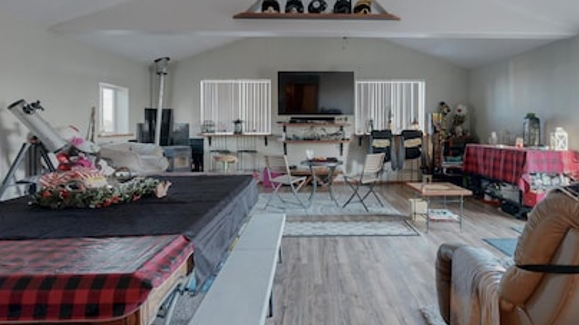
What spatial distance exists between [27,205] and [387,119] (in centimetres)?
632

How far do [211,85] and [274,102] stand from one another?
4.55ft

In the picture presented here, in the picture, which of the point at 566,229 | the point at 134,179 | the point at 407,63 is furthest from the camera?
the point at 407,63

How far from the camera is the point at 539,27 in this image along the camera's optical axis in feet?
12.9

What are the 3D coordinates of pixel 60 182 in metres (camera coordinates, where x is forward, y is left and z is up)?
(1.95, 1.20, -0.09)

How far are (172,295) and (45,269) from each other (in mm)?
1267

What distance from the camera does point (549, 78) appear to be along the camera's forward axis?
4.62 meters

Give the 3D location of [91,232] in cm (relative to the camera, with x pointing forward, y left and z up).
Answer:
(147, 78, -27)

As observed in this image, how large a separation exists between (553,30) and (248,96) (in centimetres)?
537

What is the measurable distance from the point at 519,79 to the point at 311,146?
158 inches

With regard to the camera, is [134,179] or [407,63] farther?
[407,63]

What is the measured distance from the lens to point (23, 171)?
4.14m

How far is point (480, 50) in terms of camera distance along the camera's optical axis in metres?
5.62

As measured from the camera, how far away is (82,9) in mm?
4033

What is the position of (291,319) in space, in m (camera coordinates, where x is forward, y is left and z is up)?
(2.38, -0.03, -1.01)

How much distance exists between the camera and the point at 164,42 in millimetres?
5895

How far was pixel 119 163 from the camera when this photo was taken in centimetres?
404

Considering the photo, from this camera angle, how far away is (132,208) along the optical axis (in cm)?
186

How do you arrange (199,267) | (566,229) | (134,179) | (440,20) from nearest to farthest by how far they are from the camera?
(566,229) < (199,267) < (134,179) < (440,20)

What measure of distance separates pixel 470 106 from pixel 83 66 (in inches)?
274

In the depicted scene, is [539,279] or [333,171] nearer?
[539,279]

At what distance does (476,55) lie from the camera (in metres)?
5.90

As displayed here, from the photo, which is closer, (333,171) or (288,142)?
(333,171)
